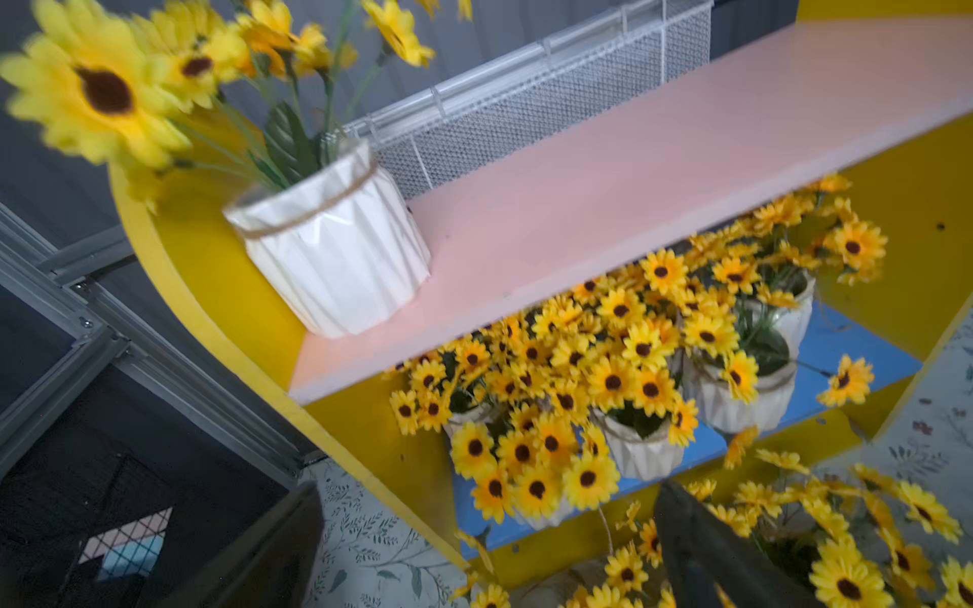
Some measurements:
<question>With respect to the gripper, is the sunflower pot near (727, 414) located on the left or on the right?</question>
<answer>Right.</answer>
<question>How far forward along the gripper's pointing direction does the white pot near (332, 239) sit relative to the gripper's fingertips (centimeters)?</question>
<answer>About 10.3 cm.</answer>
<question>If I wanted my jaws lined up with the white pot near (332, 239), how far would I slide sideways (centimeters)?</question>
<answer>Left: 7.7 cm.</answer>
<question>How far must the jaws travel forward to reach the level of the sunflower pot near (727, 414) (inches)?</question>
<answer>About 7.1 in.</answer>
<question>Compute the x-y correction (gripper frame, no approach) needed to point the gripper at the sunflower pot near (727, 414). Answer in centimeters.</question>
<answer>Right: 22.8 cm; down: 14.5 cm.</answer>
